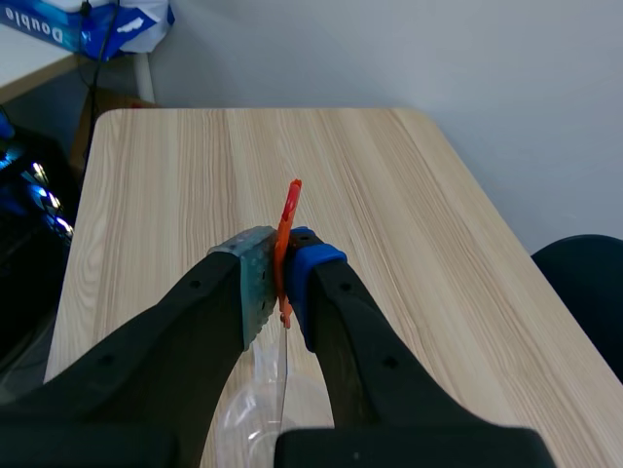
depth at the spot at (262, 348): 397 millimetres
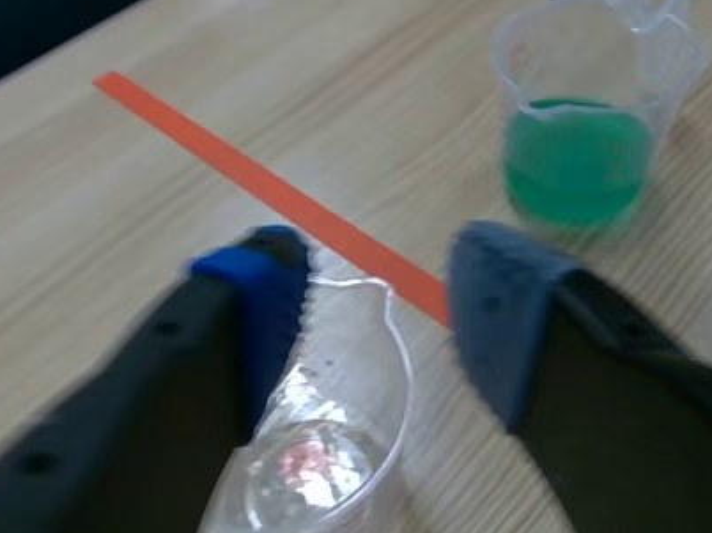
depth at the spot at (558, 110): 308 millimetres
